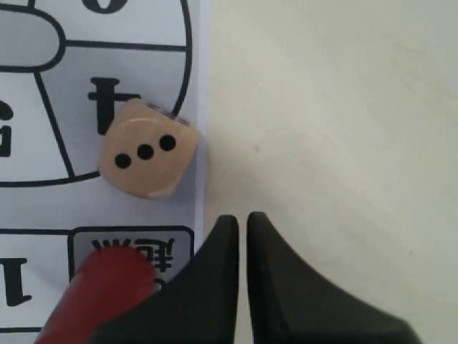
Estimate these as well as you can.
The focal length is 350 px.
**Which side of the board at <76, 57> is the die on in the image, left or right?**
Right.

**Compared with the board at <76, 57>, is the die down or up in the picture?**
Down.

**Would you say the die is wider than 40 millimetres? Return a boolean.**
False

